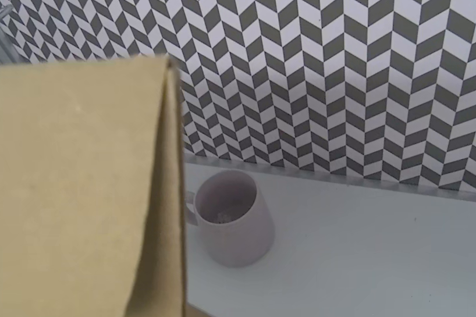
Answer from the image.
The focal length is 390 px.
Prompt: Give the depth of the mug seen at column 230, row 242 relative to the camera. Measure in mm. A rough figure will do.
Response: 510 mm

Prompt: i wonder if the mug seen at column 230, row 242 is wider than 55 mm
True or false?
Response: true

